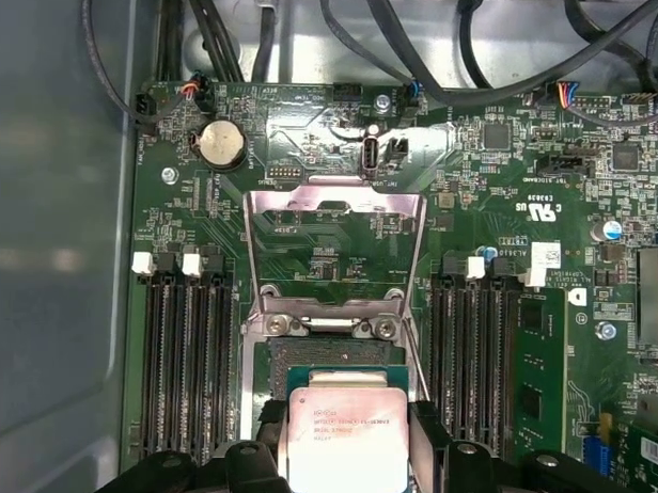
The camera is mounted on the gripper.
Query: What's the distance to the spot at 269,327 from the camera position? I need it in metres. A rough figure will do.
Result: Measured from the camera, the spot at 269,327 is 0.18 metres away.
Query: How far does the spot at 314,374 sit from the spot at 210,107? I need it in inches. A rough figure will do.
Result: The distance of the spot at 210,107 from the spot at 314,374 is about 5 inches.
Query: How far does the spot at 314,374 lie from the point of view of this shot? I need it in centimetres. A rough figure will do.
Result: The range from the camera to the spot at 314,374 is 16 centimetres.
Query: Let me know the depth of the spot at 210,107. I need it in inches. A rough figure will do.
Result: The spot at 210,107 has a depth from the camera of 7 inches.
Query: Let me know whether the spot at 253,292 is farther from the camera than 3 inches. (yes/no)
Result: Yes
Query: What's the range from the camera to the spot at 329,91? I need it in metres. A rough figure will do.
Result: The camera is separated from the spot at 329,91 by 0.19 metres.
